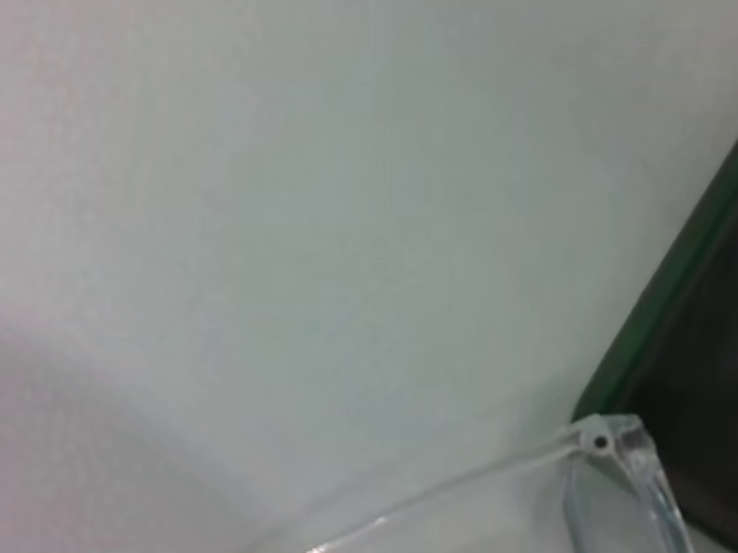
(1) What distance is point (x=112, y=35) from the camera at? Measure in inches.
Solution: 7.8 in.
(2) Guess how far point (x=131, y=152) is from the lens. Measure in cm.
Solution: 19.7 cm.
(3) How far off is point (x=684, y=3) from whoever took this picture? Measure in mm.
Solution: 216 mm.
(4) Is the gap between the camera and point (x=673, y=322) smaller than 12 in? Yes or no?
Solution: Yes.
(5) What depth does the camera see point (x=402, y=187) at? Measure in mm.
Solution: 206 mm.
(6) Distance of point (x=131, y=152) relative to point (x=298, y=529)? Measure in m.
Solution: 0.084 m.
